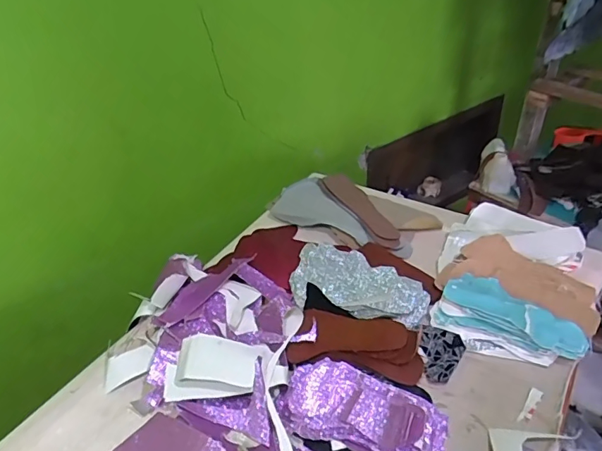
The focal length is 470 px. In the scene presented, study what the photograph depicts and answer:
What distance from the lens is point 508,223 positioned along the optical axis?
0.83 meters

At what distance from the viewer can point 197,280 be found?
78.4 centimetres

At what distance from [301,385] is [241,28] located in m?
1.16

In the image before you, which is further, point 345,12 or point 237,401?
point 345,12

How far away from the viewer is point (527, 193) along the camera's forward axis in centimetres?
119.5

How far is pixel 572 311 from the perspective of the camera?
709 mm

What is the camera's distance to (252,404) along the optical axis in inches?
24.14

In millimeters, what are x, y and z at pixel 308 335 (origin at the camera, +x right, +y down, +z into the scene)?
(10, 155, 667)

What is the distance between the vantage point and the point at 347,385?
62.4cm

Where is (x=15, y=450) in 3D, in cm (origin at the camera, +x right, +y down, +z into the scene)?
(-36.5, 28.7, 60.3)

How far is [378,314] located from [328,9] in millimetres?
727

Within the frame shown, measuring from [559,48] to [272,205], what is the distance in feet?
2.48

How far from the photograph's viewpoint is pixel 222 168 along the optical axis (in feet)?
4.20

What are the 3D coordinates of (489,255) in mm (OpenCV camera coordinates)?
(314, 50, 788)

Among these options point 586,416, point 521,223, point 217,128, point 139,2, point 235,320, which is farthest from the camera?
point 586,416

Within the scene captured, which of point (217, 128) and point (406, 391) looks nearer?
point (406, 391)

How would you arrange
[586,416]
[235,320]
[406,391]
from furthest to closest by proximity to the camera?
[586,416] > [235,320] > [406,391]

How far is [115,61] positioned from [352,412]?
891 mm

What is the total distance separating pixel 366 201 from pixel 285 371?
17.61 inches

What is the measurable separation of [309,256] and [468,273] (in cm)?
26.3

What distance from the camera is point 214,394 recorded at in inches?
24.42

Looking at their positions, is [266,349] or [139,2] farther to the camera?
[139,2]

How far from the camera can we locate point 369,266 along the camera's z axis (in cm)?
78.6
